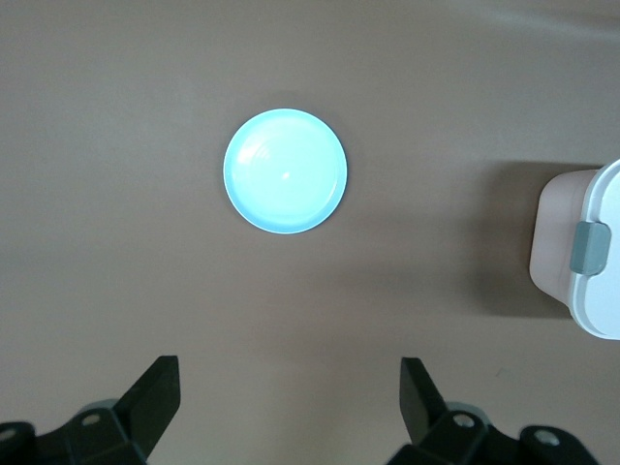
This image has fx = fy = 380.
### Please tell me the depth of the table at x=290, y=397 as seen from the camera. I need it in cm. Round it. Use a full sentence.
Seen from the camera, the table at x=290, y=397 lies at a depth of 65 cm.

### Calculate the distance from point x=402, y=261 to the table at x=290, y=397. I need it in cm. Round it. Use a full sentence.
As the crow flies, point x=402, y=261 to the table at x=290, y=397 is 30 cm.

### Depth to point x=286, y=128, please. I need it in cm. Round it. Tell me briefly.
The depth of point x=286, y=128 is 57 cm.

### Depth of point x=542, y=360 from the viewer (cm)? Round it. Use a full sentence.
The estimated depth of point x=542, y=360 from the camera is 65 cm.

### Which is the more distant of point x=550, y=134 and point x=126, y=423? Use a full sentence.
In terms of distance to the camera, between point x=550, y=134 and point x=126, y=423 the larger belongs to point x=550, y=134.

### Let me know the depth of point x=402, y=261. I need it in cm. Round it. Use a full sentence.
From where the picture was taken, point x=402, y=261 is about 61 cm away.

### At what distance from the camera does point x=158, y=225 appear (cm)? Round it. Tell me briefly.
Point x=158, y=225 is at a depth of 59 cm.

